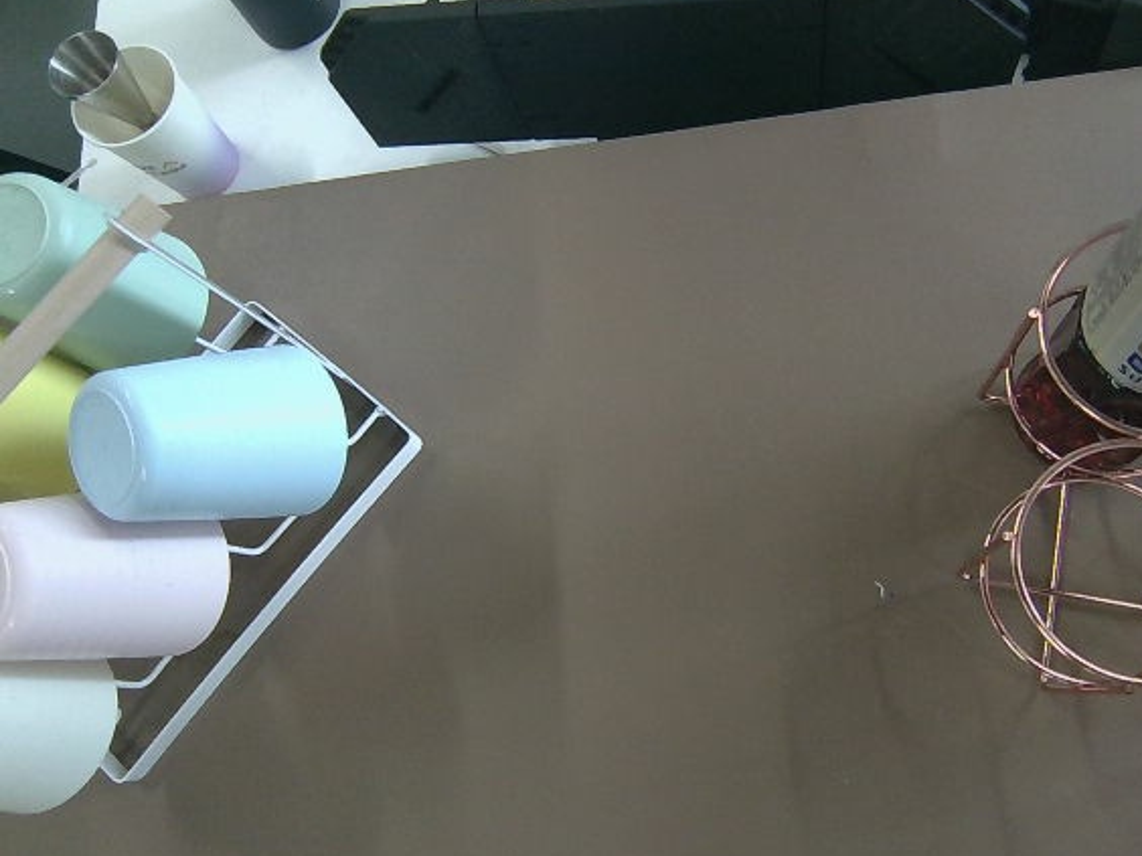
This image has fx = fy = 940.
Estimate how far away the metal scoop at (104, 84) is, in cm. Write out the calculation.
Actual size ≈ 3.8 cm
Edge pixels: (95, 107), (119, 51)
Apparent size = √((119 − 95)² + (107 − 51)²) = 61 px
Depth = focal length × actual size ÷ apparent size = 940 × 3.8 ÷ 61 = 58.6 cm
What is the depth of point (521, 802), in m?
0.453
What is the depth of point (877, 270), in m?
0.488
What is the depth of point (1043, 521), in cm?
44.7
